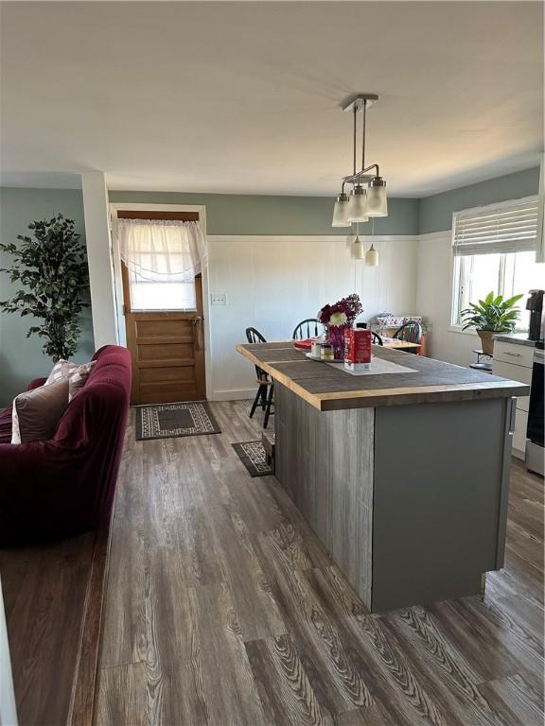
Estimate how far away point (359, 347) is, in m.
2.51
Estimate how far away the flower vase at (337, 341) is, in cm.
279.3
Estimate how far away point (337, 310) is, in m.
2.73
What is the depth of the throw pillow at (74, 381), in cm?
311.7
